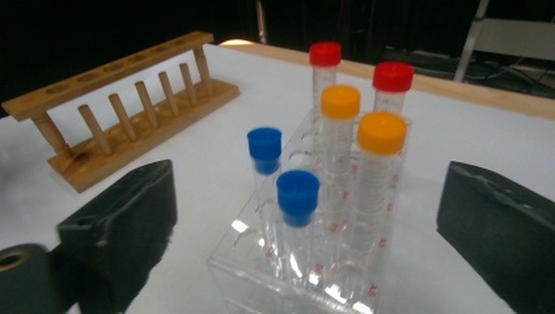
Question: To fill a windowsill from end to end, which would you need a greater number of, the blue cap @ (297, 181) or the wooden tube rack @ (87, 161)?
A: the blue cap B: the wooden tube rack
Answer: A

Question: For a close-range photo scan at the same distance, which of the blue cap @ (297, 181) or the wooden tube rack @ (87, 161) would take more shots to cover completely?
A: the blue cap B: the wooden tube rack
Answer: B

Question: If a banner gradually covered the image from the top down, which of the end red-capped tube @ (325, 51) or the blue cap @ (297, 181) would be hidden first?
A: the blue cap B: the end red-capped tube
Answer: B

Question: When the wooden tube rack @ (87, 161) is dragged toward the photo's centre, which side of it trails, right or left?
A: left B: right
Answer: A

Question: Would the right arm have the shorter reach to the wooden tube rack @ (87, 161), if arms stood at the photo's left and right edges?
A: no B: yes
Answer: A

